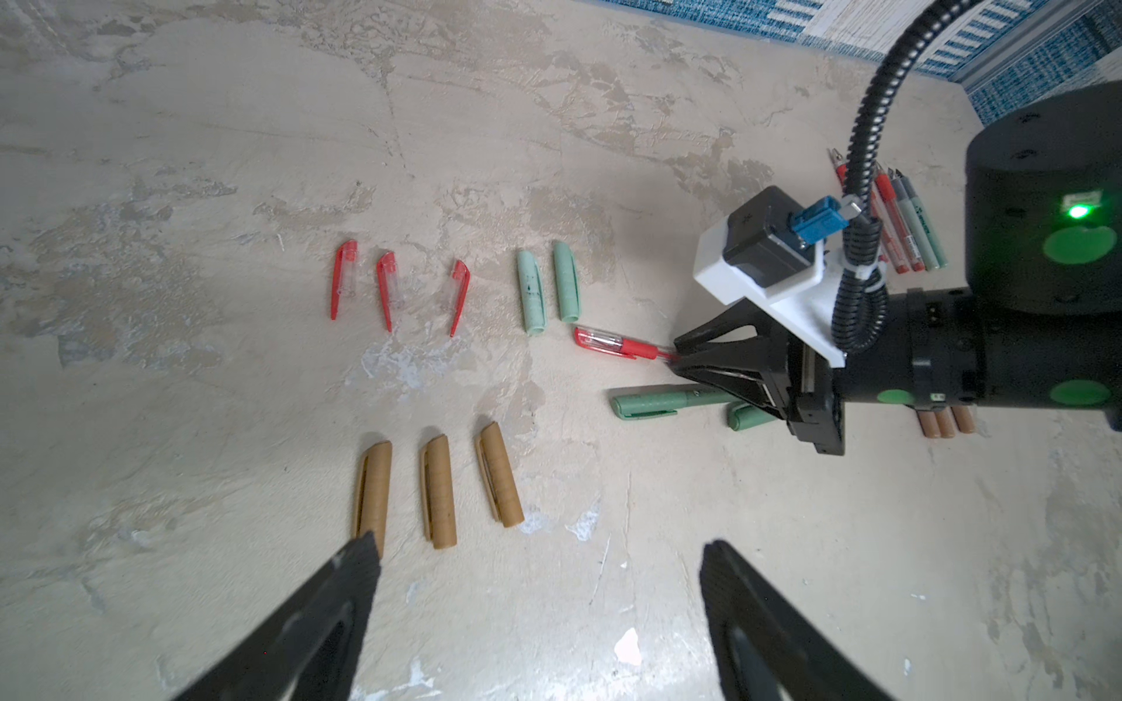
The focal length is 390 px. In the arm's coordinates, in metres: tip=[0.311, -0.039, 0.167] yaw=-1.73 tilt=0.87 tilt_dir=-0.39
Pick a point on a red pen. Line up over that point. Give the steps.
Red pen: at (605, 342)
Going straight down, the gripper lands at: (466, 530)
Offset right in the picture ≈ 0.094 m
Offset up in the picture ≈ 0.117 m
Picture right, in the arm's axes = (cos(yaw), sin(yaw)) = (cos(-1.73), sin(-1.73)) = (-0.159, -0.987)
Picture up, in the arm's axes = (-sin(yaw), cos(yaw)) = (0.987, -0.159)
Move = offset right * picture right + offset up * picture up = 0.094 * (-0.159, -0.987) + 0.117 * (0.987, -0.159) = (0.101, -0.111) m
Target = tip + move = (0.311, -0.039) + (0.101, -0.111) = (0.412, -0.150) m
Distance to move = sqrt(0.101^2 + (-0.111)^2) = 0.150 m
Lined up to begin with (within 0.02 m)? 0.150 >= 0.02, so no
